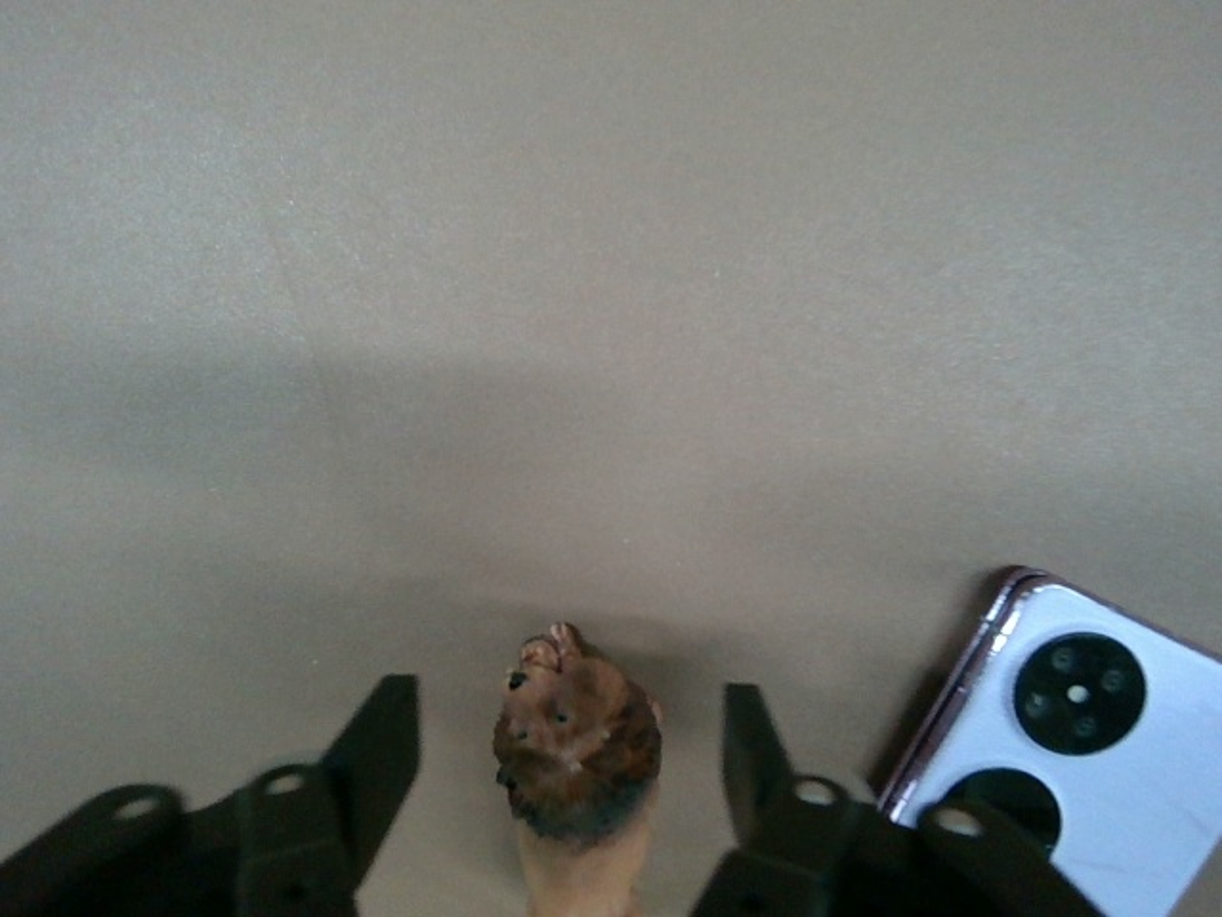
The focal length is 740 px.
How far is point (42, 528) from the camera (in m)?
0.208
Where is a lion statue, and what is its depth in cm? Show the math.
Pixel: (579, 746)
Endpoints: (497, 769), (659, 769)
Size in the image = 659 - 497 = 162 px
Actual size ≈ 3.2 cm
Depth = focal length * actual size / size in the image = 740 * 3.2 / 162 = 14.6 cm
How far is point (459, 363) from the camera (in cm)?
19.3
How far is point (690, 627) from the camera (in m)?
0.196
